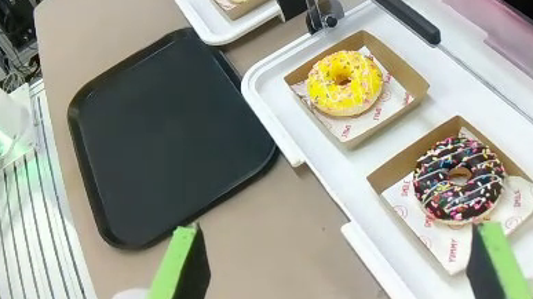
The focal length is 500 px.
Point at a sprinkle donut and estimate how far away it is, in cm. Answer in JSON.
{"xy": [460, 174], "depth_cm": 47.7}
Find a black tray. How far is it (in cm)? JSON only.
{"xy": [170, 139], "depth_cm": 65.8}
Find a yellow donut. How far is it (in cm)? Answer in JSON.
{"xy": [343, 84], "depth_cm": 61.7}
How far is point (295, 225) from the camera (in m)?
0.532
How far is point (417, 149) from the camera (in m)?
0.529
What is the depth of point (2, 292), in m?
0.701
